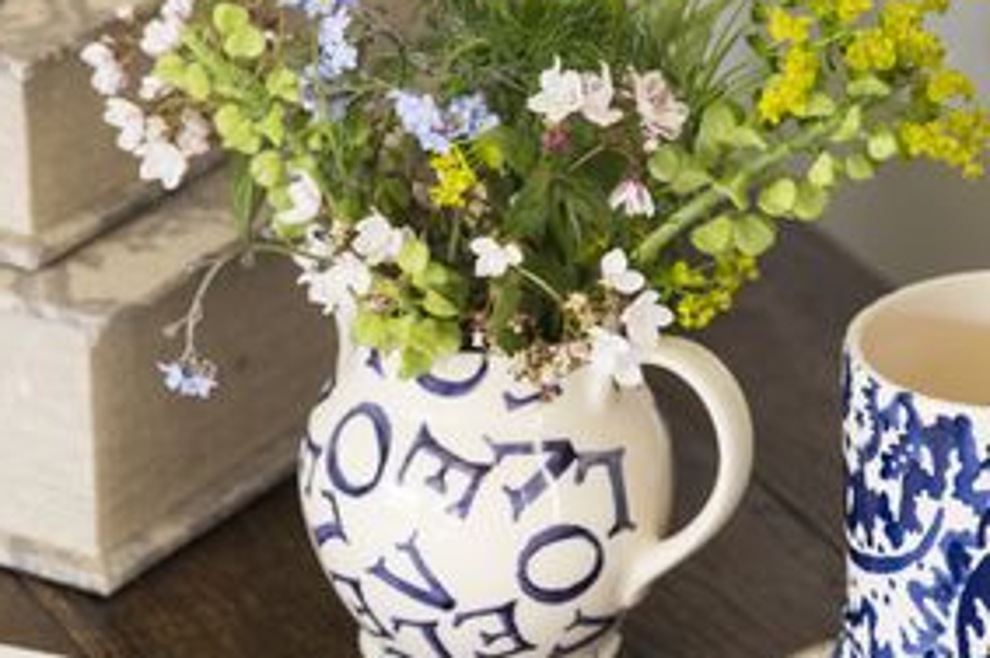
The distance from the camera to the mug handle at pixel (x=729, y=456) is 1.27 m.
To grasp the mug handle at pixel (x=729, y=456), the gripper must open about 0.04 m.
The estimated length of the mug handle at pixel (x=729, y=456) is 0.07 m.
